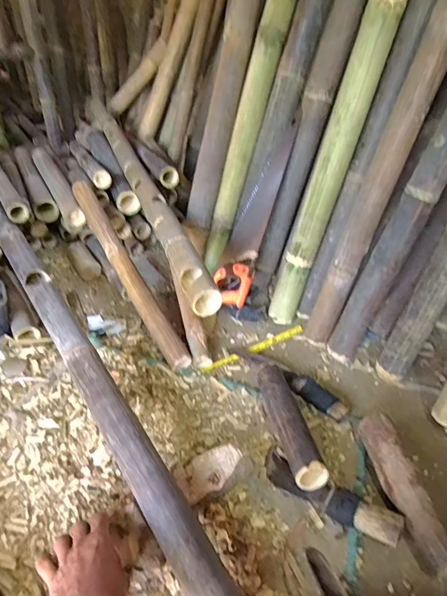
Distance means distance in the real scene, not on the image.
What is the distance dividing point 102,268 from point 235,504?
75.5 centimetres

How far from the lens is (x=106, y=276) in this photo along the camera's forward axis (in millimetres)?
1165

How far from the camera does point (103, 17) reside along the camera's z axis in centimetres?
223.6

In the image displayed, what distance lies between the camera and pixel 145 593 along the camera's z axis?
56.0cm

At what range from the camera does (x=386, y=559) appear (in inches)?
23.86

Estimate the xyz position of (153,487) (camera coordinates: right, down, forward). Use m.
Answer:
(-0.099, 0.269, 0.581)

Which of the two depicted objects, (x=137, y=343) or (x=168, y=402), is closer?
(x=168, y=402)

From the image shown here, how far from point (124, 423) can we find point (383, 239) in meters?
0.599

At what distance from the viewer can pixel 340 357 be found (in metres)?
0.926

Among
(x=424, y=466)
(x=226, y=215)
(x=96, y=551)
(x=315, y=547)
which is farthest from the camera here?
(x=226, y=215)

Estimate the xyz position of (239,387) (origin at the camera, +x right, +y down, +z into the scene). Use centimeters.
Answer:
(3.5, 18.9, 86.8)

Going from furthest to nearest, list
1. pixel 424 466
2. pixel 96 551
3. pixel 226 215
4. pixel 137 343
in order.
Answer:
pixel 226 215
pixel 137 343
pixel 424 466
pixel 96 551

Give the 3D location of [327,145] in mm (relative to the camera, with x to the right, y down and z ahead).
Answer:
(228, -334, 895)

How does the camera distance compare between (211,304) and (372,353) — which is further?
(372,353)

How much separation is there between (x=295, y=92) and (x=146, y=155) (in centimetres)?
56.9

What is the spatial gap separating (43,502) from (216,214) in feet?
2.500

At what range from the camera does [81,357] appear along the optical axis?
29.32 inches

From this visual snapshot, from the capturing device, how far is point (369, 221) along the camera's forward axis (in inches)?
33.94

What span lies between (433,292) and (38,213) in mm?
1074

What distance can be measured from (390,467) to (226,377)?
0.361 meters

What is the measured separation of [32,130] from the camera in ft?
6.857

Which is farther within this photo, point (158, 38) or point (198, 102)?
point (158, 38)

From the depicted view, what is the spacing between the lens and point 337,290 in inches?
35.73
